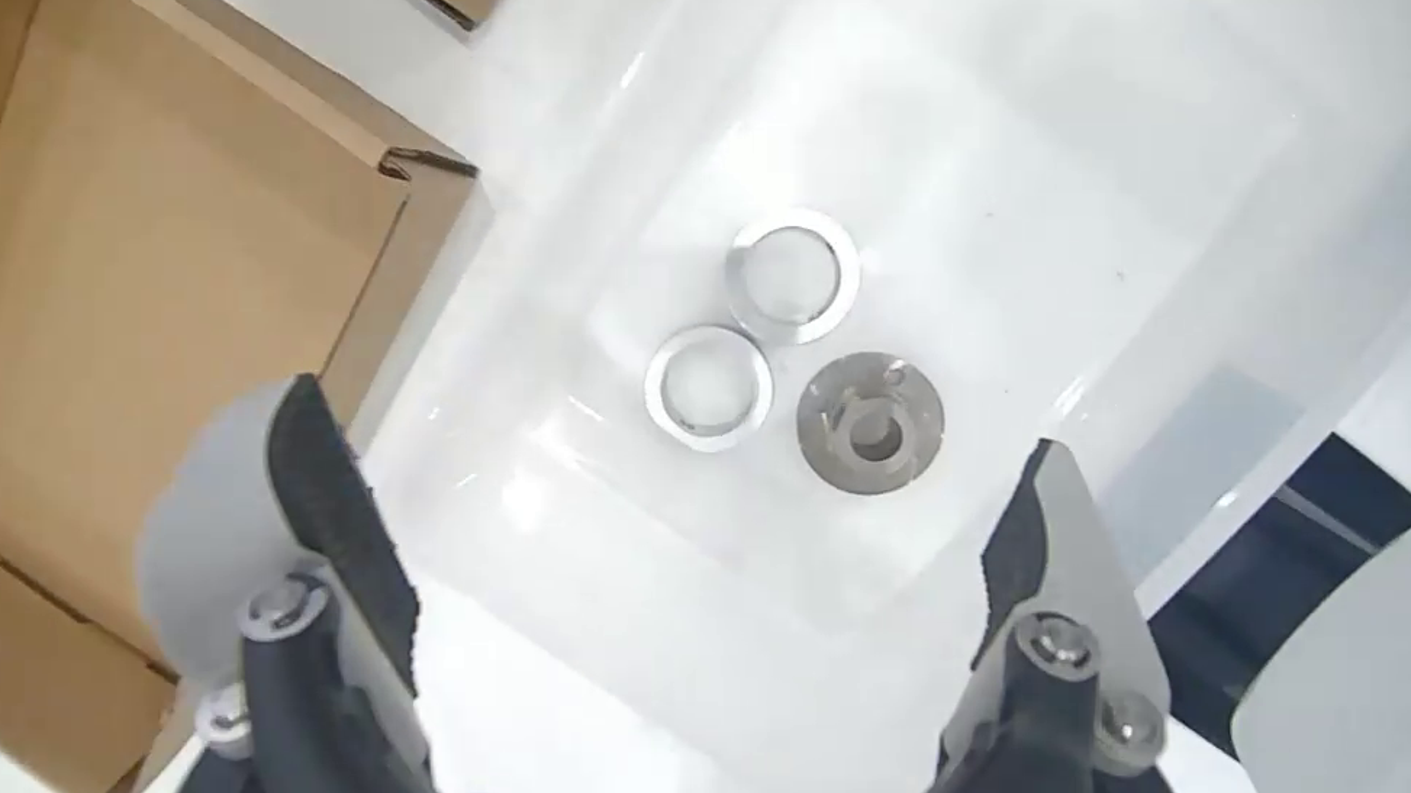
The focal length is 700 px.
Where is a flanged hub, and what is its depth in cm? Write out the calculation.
Position in the image: (869, 425)
Opposite edges: (796, 424), (943, 424)
Span in the image = 943 - 796 = 147 px
Physical span ≈ 5.5 cm
Depth = focal length · physical span / span in the image = 700 · 5.5 / 147 = 26.2 cm
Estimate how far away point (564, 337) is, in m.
0.280
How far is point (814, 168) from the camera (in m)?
0.255
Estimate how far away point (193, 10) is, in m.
0.203
